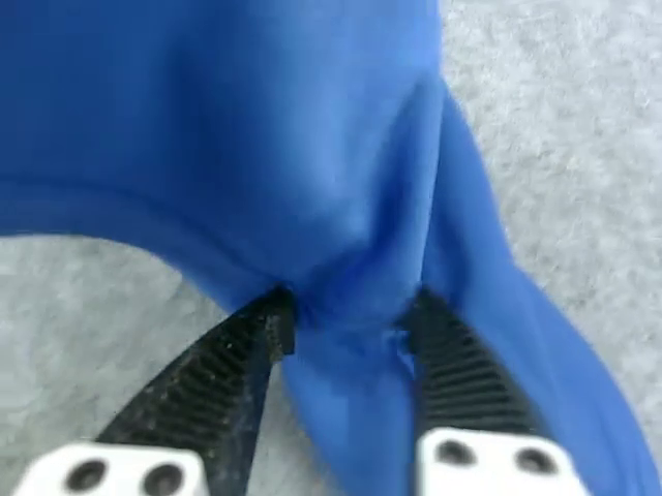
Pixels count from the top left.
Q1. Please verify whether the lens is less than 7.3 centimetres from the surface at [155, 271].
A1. No.

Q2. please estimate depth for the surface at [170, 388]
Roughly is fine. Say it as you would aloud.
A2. Nine centimetres.

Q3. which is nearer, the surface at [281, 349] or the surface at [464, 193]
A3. The surface at [281, 349].

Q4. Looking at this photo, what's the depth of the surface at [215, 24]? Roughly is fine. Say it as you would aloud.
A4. Thirteen centimetres.

